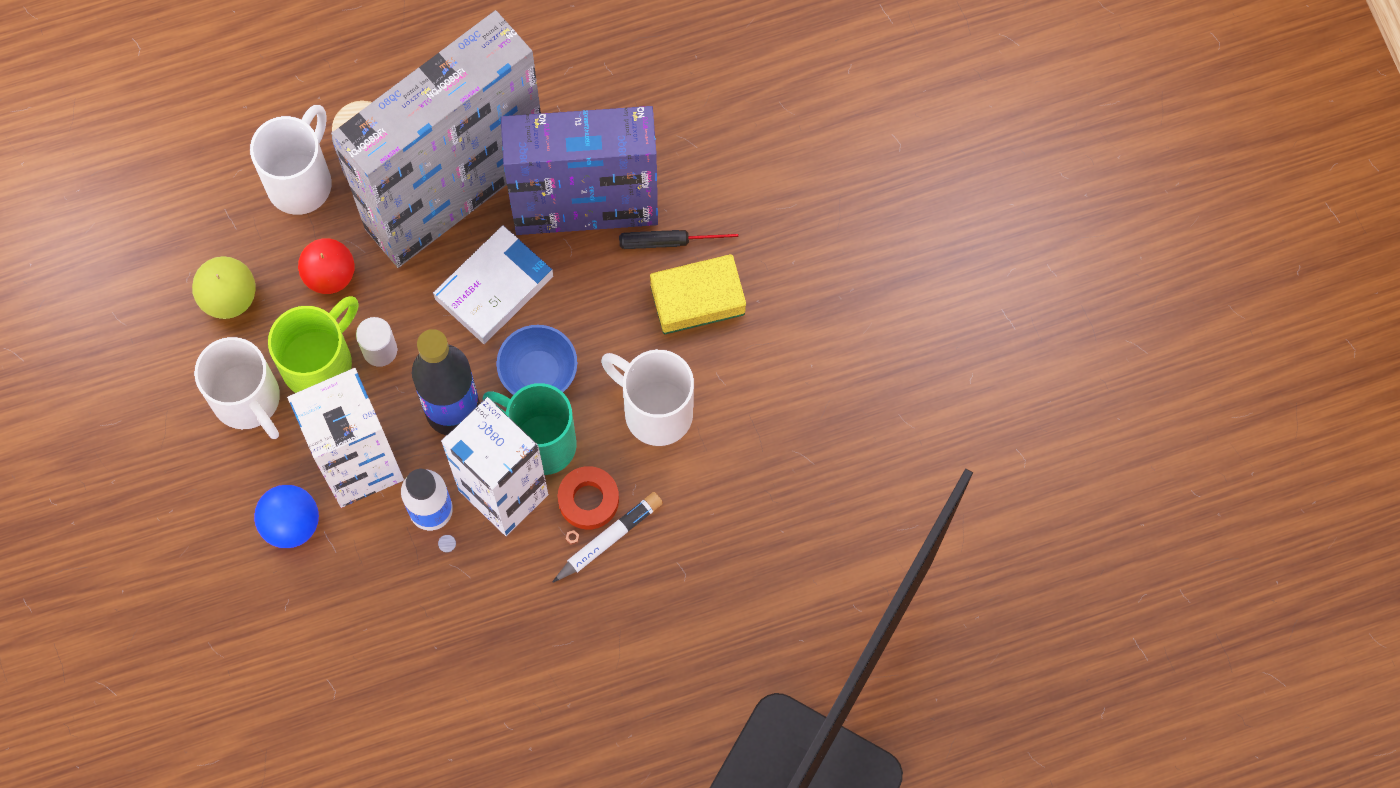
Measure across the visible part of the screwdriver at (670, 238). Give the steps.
Actual span ≈ 13.0 cm
Opposite edges: (619, 241), (737, 235)
Span in pixels = √((737 − 619)² + (241 − 235)²) = 118 px
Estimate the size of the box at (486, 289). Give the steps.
Actual span ≈ 11.0 cm
Opposite edges: (458, 319), (528, 248)
Span in pixels = √((528 − 458)² + (319 − 248)²) = 100 px
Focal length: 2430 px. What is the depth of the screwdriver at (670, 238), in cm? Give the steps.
Distance = focal length × actual span ÷ span in pixels = 2430 × 13.0 ÷ 118 = 267.7 cm
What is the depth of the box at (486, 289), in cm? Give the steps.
Distance = focal length × actual span ÷ span in pixels = 2430 × 11.0 ÷ 100 = 267.3 cm
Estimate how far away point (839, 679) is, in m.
2.547
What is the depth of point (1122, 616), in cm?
256.9
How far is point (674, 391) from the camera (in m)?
2.632
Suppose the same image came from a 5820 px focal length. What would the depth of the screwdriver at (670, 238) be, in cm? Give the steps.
Distance = focal length × actual span ÷ span in pixels = 5820 × 13.0 ÷ 118 = 641.2 cm
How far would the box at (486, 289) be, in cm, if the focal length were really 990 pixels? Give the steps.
Distance = focal length × actual span ÷ span in pixels = 990 × 11.0 ÷ 100 = 108.9 cm
